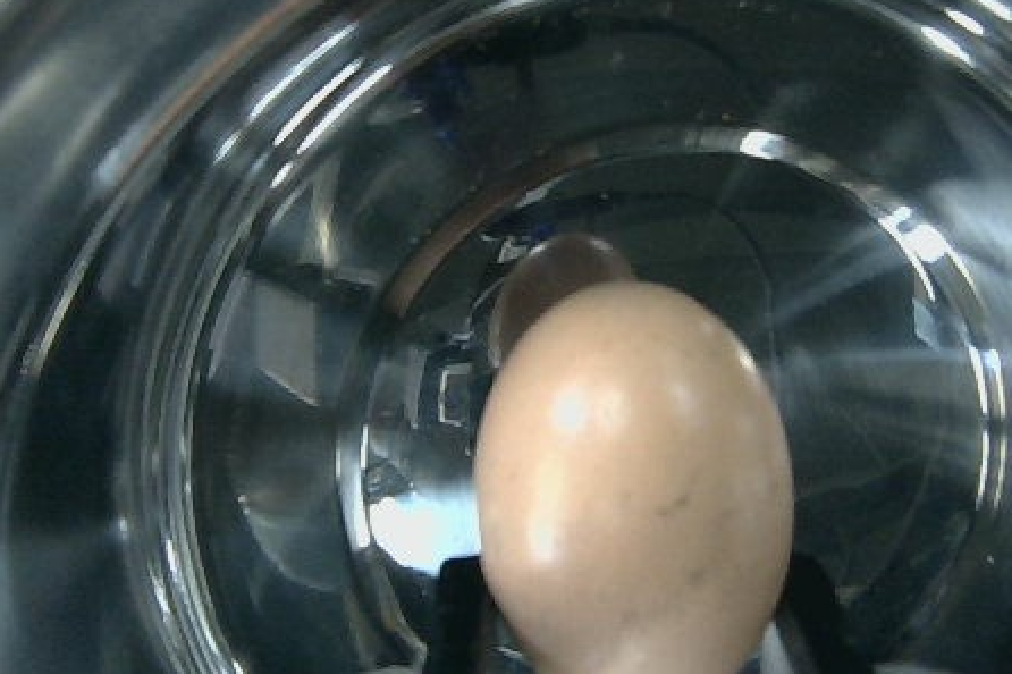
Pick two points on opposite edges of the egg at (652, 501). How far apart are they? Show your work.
Real span ≈ 4.5 cm
Edges: (477, 513), (791, 492)
Apparent span = √((791 − 477)² + (513 − 492)²) = 315 px
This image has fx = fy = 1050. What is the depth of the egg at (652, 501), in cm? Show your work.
Distance from the camera = focal length × real span / apparent span = 1050 × 4.5 / 315 = 15.0 cm
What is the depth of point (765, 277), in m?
0.229
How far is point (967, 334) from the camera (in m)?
0.228
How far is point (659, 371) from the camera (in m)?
0.144
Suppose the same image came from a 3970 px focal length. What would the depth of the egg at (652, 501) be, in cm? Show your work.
Distance from the camera = focal length × real span / apparent span = 3970 × 4.5 / 315 = 56.7 cm
